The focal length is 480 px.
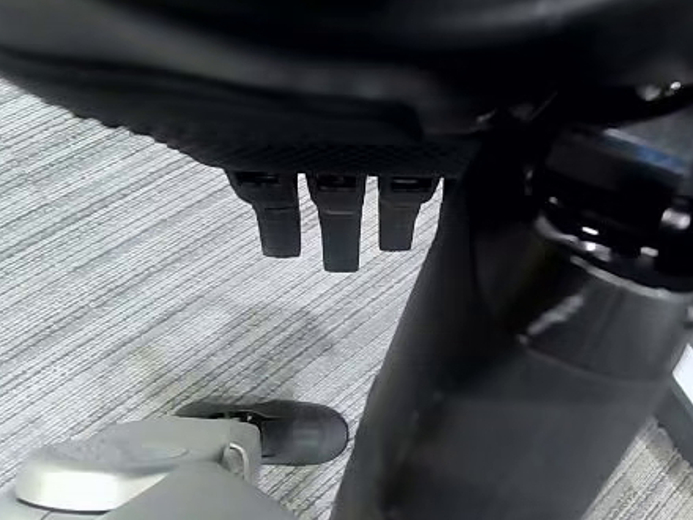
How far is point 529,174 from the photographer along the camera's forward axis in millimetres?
63

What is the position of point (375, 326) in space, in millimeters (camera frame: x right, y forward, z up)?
(38, 604, -85)

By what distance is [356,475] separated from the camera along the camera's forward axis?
3.61 inches

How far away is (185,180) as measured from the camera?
23.07 inches

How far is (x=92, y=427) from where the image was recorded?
52.3 centimetres

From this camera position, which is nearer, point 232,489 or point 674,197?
point 674,197

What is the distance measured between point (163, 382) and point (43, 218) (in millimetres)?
216

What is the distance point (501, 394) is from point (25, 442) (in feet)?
1.909

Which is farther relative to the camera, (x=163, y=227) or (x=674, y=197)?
(x=163, y=227)

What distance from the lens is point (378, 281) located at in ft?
2.018

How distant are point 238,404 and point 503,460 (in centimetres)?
52.5

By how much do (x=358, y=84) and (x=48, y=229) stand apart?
58.4cm

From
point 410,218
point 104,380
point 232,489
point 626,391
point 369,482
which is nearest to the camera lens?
point 626,391

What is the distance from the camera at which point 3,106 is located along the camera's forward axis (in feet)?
1.837

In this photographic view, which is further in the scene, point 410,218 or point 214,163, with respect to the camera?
point 410,218

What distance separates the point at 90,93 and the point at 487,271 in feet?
0.182

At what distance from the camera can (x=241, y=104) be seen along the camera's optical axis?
0.063m

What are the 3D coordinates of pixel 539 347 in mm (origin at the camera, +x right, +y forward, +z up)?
(25, 59, -11)

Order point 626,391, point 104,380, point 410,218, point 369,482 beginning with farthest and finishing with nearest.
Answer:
point 104,380 > point 410,218 > point 369,482 > point 626,391

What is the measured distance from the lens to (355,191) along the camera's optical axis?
0.128 meters

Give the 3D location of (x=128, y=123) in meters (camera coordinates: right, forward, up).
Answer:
(-0.030, 0.071, 0.019)

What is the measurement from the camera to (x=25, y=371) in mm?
521
